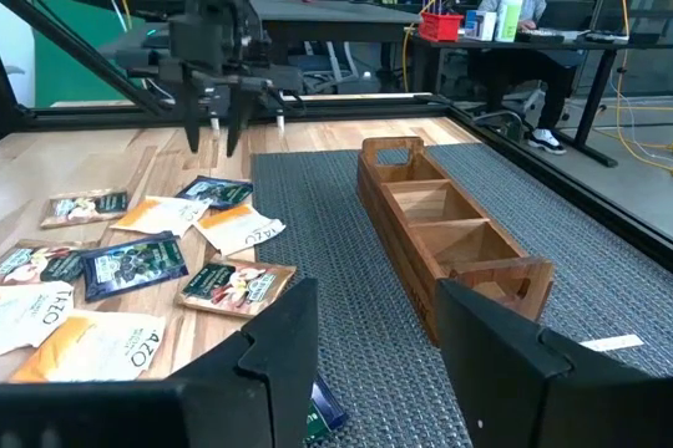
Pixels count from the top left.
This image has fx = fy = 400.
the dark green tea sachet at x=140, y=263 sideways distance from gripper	left 186 mm
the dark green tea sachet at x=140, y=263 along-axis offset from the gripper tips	216 mm
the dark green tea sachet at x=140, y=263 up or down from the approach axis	down
